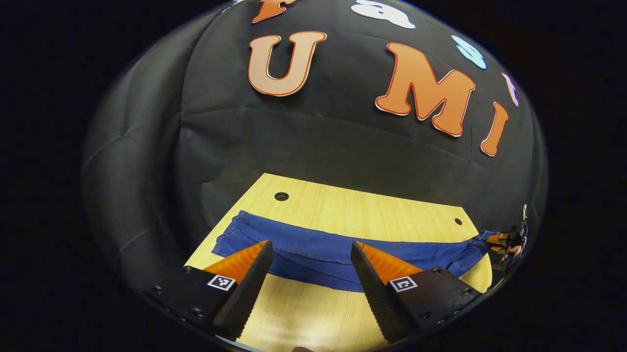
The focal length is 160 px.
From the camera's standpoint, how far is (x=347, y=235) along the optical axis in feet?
1.50

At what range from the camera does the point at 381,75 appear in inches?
13.09

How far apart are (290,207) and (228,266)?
474mm

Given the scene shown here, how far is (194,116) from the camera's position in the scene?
48.5 centimetres

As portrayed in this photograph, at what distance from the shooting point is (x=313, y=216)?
52.8 cm

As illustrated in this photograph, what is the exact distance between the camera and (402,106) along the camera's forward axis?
1.262ft

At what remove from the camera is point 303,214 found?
1.749 ft

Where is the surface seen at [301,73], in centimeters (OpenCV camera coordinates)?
(-3.6, -37.1, 38.1)

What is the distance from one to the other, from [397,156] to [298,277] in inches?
21.73

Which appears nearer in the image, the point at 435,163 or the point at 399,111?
the point at 399,111

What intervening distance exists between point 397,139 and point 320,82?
33.8 centimetres

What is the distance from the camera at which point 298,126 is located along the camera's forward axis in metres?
0.54

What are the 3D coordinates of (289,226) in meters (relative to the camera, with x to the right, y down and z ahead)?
(-0.075, 0.164, 0.458)

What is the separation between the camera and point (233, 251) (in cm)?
33.2

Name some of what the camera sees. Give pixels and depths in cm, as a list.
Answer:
- worktop (372, 209): 59.0 cm
- jeans (343, 257): 37.4 cm

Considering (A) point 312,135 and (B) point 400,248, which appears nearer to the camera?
(B) point 400,248

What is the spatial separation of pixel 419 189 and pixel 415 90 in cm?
48.8

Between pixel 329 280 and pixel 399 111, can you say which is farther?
pixel 399 111
